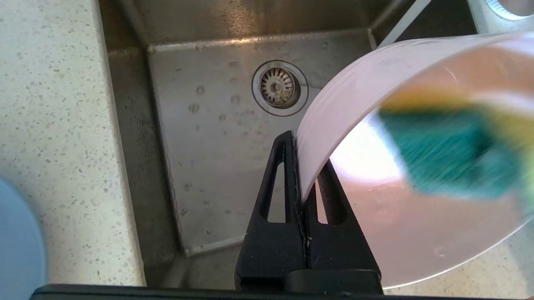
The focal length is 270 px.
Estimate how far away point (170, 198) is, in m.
0.455
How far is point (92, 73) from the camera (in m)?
0.264
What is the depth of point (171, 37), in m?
0.484
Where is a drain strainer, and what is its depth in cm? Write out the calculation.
Position in the image: (278, 79)
Edges: (252, 88), (307, 88)
Size in the image = 307 − 252 = 55 px
Physical size ≈ 11.3 cm
Depth = focal length × physical size ÷ size in the image = 270 × 11.3 ÷ 55 = 55.5 cm
